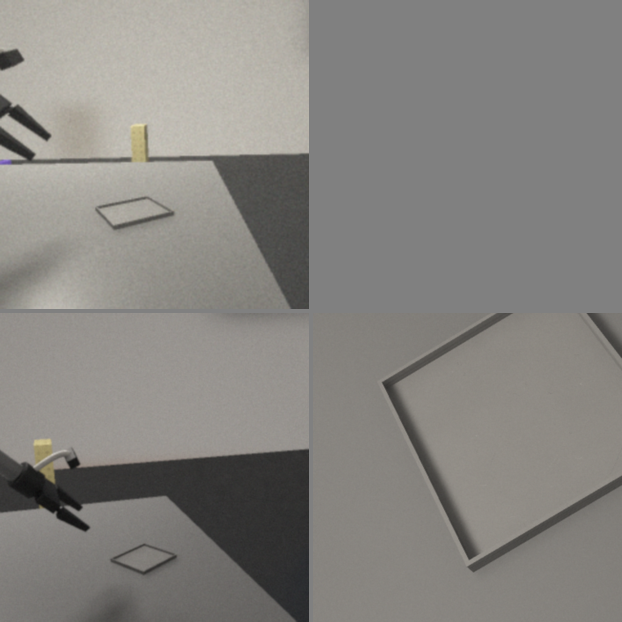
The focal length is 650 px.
The spot at column 355, row 478 to the tray located at column 525, row 421, how far, in cm? Tell me briefly.
=> roughly 10.5 cm
The spot at column 322, row 354 to the spot at column 361, row 390, how far, in cm? Tell me briefly.
=> roughly 4.6 cm
The spot at column 473, row 409 to the spot at column 553, row 504, how far, in cm? Tell me briefly.
=> roughly 7.8 cm
The spot at column 404, row 427 to the spot at column 440, row 435, how far, in cm? Tell me briefly.
=> roughly 2.3 cm
Find out if the tray located at column 525, row 421 is farther than 84 cm from the camera
=> No.
Quick one: the spot at column 361, row 390 or the spot at column 553, row 504, which is farther out from the camera? Tell me briefly.
=> Probably the spot at column 361, row 390.
From the camera, how far is the spot at column 355, row 478, in cm? Tell me briefly.
=> It's 38.2 cm away.
How far away does the spot at column 404, row 427 sit from the point where this was shot, in cm? Tell me briefly.
=> It's about 37.8 cm away.
